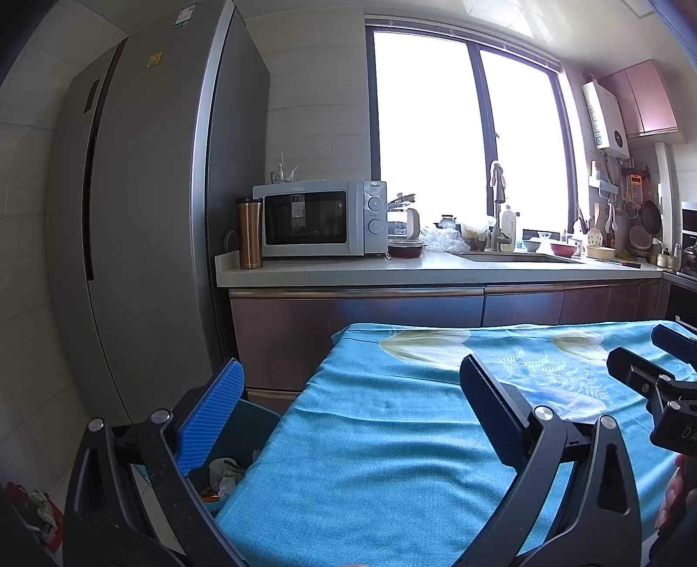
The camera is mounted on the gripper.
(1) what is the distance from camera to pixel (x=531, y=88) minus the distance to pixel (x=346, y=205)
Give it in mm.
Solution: 334 millimetres
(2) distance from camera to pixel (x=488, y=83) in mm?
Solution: 1142 millimetres
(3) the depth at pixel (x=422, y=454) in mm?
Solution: 199 millimetres
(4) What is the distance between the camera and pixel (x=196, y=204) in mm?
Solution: 568 millimetres
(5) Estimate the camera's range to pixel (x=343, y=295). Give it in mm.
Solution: 683 millimetres
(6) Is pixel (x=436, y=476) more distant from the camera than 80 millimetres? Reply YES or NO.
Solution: YES
